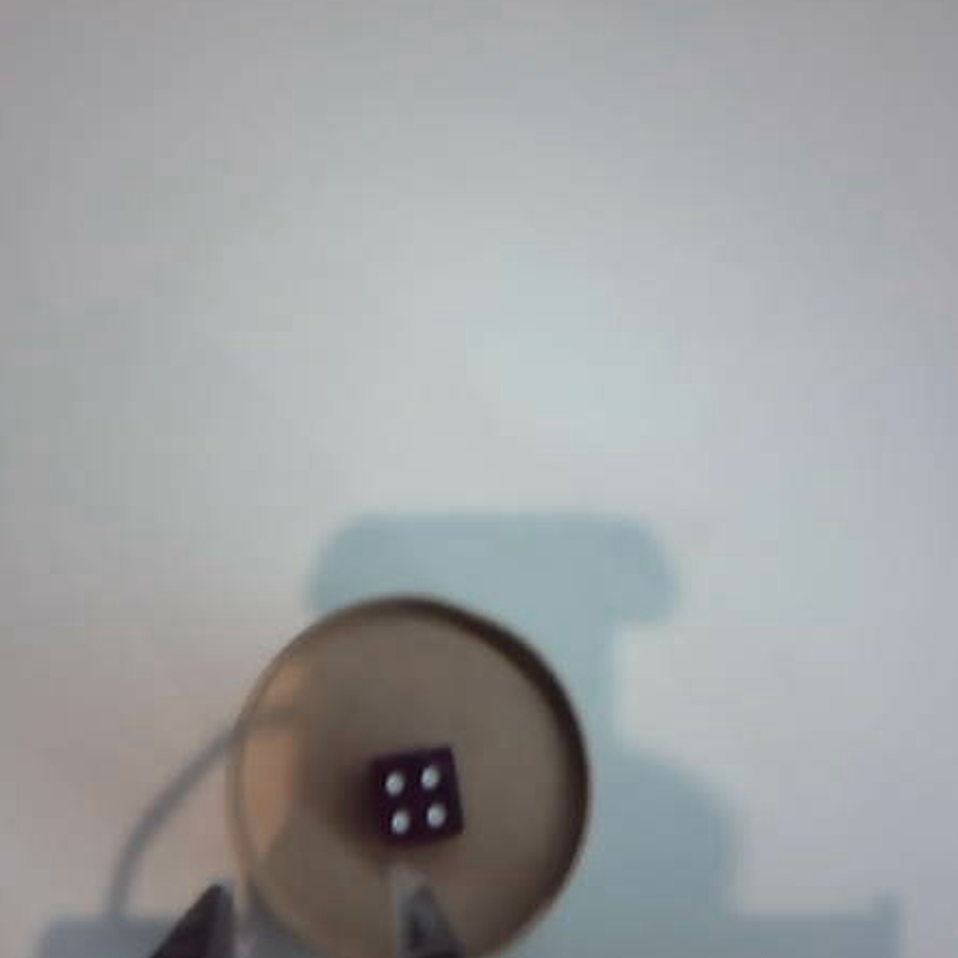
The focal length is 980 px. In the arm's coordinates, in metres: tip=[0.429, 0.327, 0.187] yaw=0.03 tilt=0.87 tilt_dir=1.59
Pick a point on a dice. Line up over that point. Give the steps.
Dice: pixel (417, 794)
Spot straight below the gripper: (345, 867)
Offset right in the image ≈ 0.010 m
Offset up in the image ≈ 0.010 m
Image right, in the arm's axes = (cos(yaw), sin(yaw)) = (cos(0.03), sin(0.03)) = (1.000, 0.030)
Image up, in the arm's axes = (-sin(yaw), cos(yaw)) = (-0.030, 1.000)
Move = offset right × image right + offset up × image up = 0.010 × (1.000, 0.030) + 0.010 × (-0.030, 1.000) = (0.010, 0.010) m
Target = tip + move = (0.429, 0.327) + (0.010, 0.010) = (0.439, 0.337) m
Length of the move = √(0.010² + 0.010²) = 0.014 m
Lined up before moving (within 0.02 m)? 0.014 < 0.02, so yes
